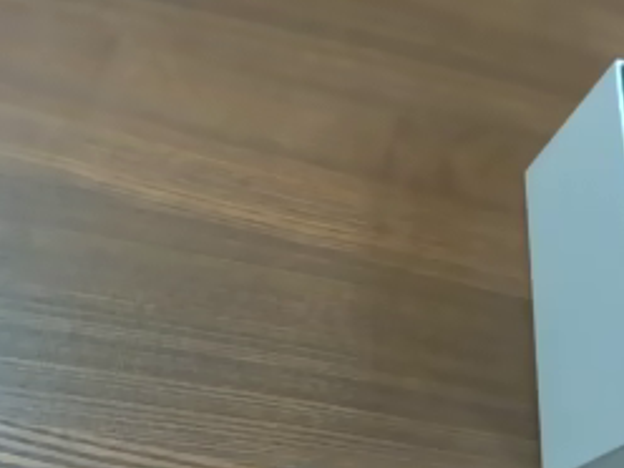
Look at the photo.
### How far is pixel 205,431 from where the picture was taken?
358 millimetres

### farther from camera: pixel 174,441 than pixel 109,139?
No

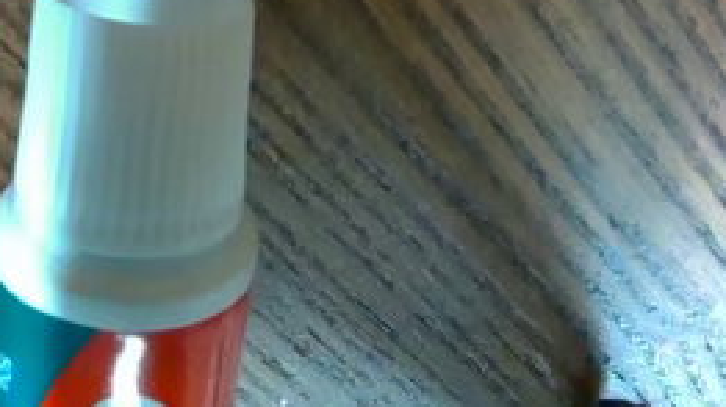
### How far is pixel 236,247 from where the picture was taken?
70 millimetres

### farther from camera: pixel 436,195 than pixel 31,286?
Yes

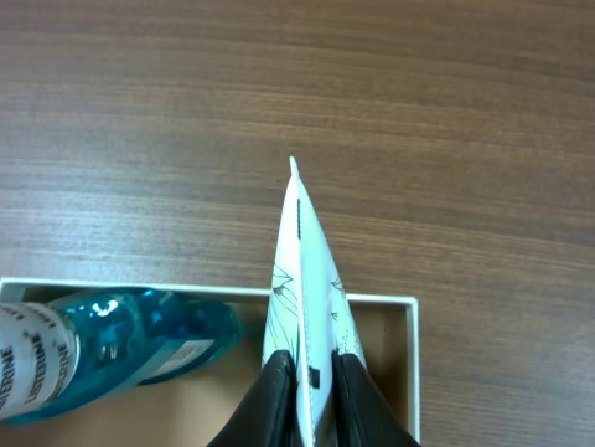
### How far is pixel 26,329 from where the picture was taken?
116 millimetres

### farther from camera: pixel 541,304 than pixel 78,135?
No

